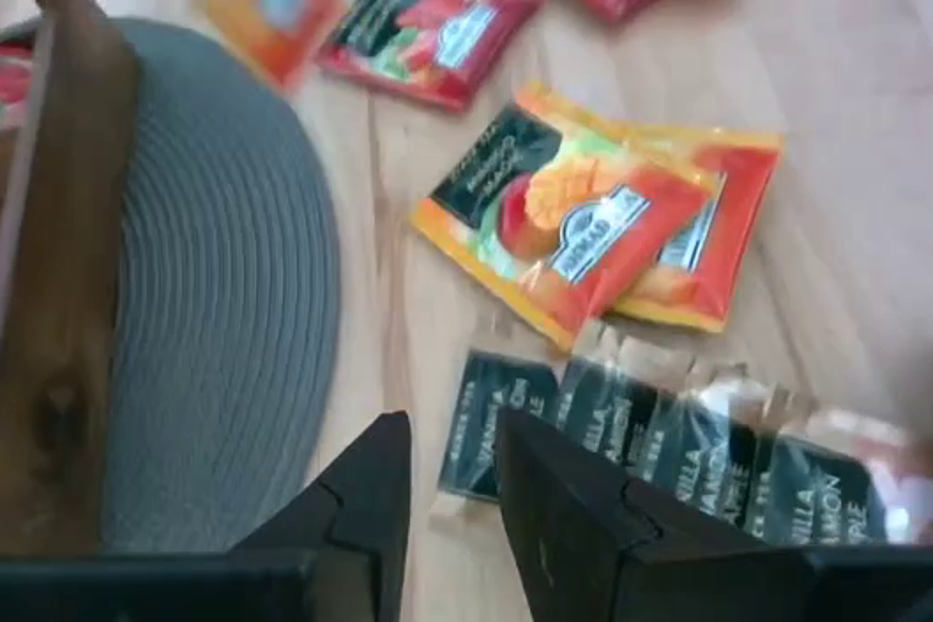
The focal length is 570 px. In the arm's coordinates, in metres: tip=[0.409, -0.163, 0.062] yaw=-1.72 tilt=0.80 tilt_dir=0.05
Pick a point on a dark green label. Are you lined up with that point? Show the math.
Dark green label: pixel (516, 147)
Where the gripper would land if it went straight down: (473, 479)
Error right in the image ≈ 0.022 m
Error up in the image ≈ 0.107 m
Image right, in the arm's axes = (cos(yaw), sin(yaw)) = (cos(-1.72), sin(-1.72)) = (-0.149, -0.989)
Image up, in the arm's axes = (-sin(yaw), cos(yaw)) = (0.989, -0.149)
Move = error right × image right + error up × image up = 0.022 × (-0.149, -0.989) + 0.107 × (0.989, -0.149) = (0.103, -0.038) m
Goal = tip + move = (0.409, -0.163) + (0.103, -0.038) = (0.512, -0.201) m
Distance to move = √(0.103² + (-0.038)²) = 0.110 m
Lined up (within 0.02 m)? 0.110 ≥ 0.02, so no
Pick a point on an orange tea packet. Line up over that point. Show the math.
Orange tea packet: pixel (562, 202)
Where the gripper would land if it went straight down: (473, 479)
Error right in the image ≈ 0.034 m
Error up in the image ≈ 0.080 m
Image right, in the arm's axes = (cos(yaw), sin(yaw)) = (cos(-1.72), sin(-1.72)) = (-0.149, -0.989)
Image up, in the arm's axes = (-sin(yaw), cos(yaw)) = (0.989, -0.149)
Move = error right × image right + error up × image up = 0.034 × (-0.149, -0.989) + 0.080 × (0.989, -0.149) = (0.074, -0.046) m
Goal = tip + move = (0.409, -0.163) + (0.074, -0.046) = (0.483, -0.209) m
Distance to move = √(0.074² + (-0.046)²) = 0.087 m
Already lined up (within 0.02 m)? 0.087 ≥ 0.02, so no
